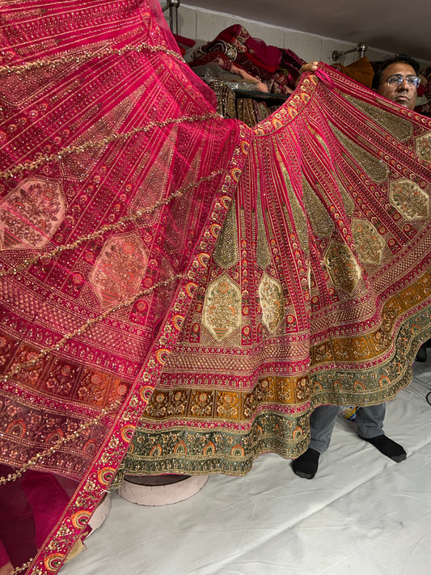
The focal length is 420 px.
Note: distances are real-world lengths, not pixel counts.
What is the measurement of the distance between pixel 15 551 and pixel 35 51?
0.84 metres

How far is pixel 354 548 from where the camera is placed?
1.12 meters

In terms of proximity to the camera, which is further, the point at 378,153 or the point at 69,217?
the point at 378,153

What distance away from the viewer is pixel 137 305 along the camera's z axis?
83 cm

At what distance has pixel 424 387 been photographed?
2.01m

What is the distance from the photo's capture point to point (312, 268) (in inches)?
44.8

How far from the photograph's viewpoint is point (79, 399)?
76 cm

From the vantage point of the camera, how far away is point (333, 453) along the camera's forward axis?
5.03 ft

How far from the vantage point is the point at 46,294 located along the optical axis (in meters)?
0.74

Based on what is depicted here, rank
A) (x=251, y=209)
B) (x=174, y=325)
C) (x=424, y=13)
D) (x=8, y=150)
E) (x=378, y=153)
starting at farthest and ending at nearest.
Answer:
(x=424, y=13) > (x=378, y=153) > (x=251, y=209) > (x=174, y=325) > (x=8, y=150)

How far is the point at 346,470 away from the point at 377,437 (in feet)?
0.70

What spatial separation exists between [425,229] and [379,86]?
2.81 feet

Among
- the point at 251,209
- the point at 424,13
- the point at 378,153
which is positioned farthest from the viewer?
the point at 424,13

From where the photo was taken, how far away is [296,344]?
1051 millimetres

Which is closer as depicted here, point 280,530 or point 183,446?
point 183,446

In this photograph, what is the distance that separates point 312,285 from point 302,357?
0.21 metres

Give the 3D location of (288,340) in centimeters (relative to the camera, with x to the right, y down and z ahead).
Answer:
(18, 13, 105)

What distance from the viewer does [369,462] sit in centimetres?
146

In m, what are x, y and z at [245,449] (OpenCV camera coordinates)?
(0.07, 0.37, 0.97)

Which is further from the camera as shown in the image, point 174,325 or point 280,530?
point 280,530

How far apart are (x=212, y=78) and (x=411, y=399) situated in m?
1.61

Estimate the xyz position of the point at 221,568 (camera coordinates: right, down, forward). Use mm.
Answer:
(16, 714, 1062)

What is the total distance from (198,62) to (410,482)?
1643mm
